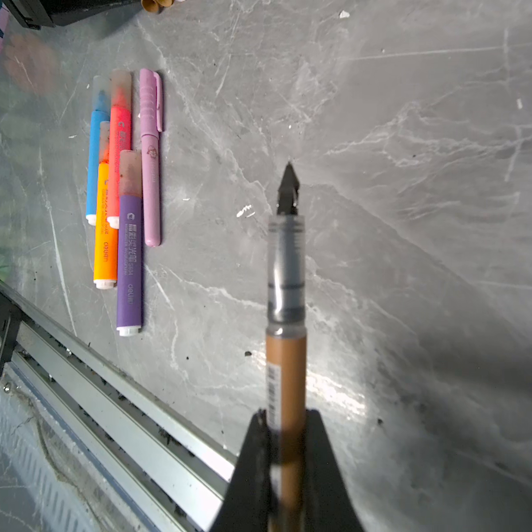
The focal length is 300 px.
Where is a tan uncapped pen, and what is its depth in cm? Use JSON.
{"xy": [287, 285], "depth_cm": 7.9}
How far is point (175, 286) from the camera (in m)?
0.202
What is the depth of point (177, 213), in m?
0.211
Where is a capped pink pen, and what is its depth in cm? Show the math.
Location: (150, 156)
Endpoints: (150, 70), (150, 246)
Size in pixels = 246 - 70 = 176 px
Real size ~ 13.4 cm
Distance from the camera = focal length * real size / size in pixels = 300 * 13.4 / 176 = 22.8 cm
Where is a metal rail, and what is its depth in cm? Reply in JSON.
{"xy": [114, 382], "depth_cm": 22.1}
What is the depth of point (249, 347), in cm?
16.5
